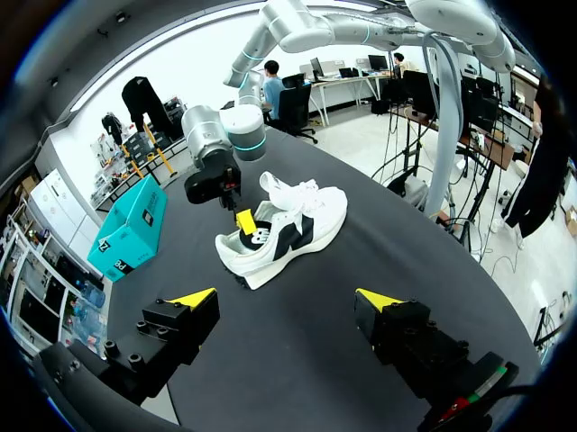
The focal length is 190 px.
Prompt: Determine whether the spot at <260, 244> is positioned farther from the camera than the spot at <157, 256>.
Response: no

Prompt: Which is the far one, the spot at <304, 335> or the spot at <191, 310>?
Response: spot at <304, 335>

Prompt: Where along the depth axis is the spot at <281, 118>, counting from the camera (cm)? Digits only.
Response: 218.2

